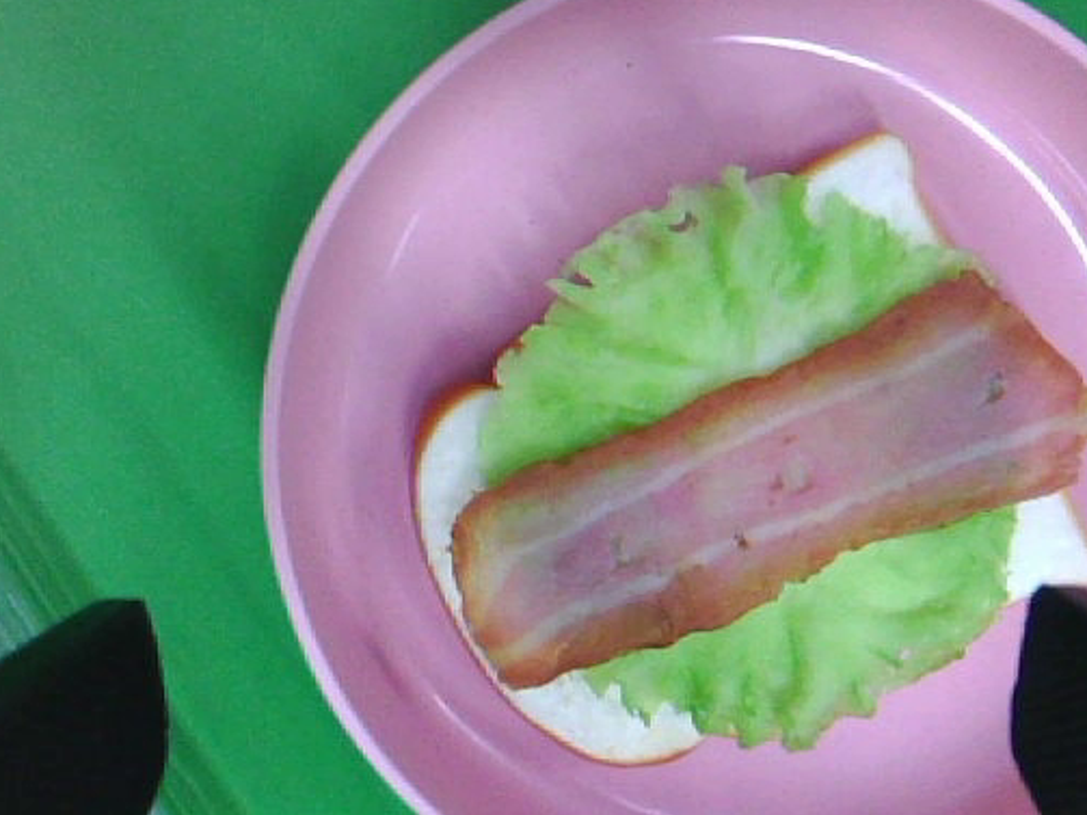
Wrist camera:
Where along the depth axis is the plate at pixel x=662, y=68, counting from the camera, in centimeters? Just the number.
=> 23.0
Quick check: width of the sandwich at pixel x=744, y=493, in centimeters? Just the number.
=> 13.2
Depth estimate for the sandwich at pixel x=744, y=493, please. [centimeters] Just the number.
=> 22.2
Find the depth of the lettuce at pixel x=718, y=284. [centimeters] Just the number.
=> 22.2
